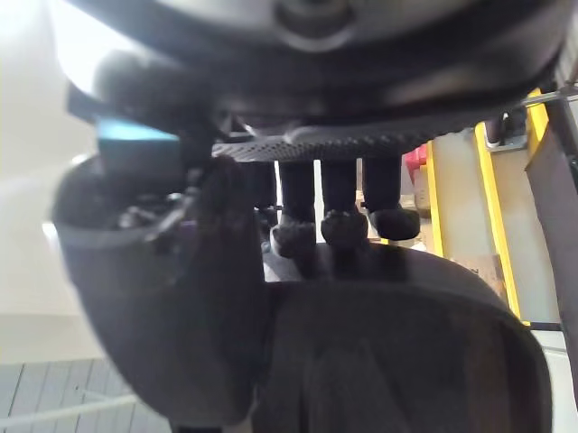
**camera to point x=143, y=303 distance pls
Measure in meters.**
0.054

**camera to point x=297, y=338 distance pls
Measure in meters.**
0.076

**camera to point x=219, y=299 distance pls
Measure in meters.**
0.062

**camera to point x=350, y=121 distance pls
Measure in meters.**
0.057

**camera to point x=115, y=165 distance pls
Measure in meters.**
0.053

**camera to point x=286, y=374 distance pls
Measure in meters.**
0.074

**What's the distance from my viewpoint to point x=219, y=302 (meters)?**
0.061

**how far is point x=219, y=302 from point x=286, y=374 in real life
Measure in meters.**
0.030

